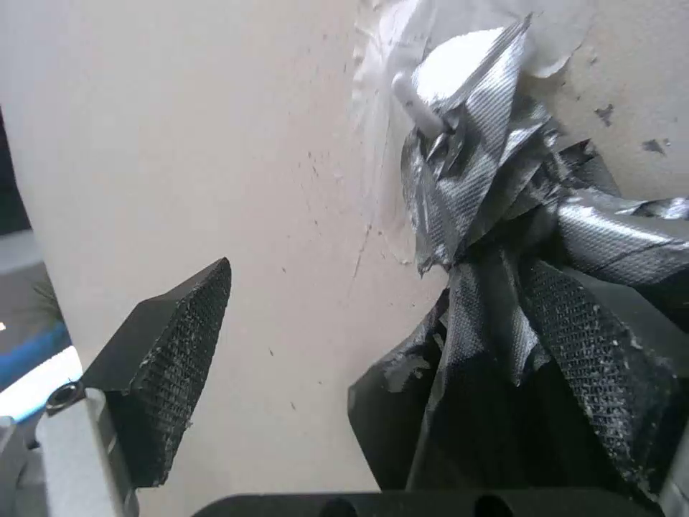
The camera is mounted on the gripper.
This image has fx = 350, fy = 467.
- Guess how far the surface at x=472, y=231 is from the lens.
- 11.9 cm
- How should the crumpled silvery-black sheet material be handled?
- Gently, so it doesn't tear.
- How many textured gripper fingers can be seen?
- Two
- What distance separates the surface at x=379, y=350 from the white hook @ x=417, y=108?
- 13.0 cm
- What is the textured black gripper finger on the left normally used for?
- It is used for gripping and holding objects.
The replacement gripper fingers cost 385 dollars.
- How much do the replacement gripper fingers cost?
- They cost 385 dollars.
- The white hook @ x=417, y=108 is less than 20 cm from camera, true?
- Yes
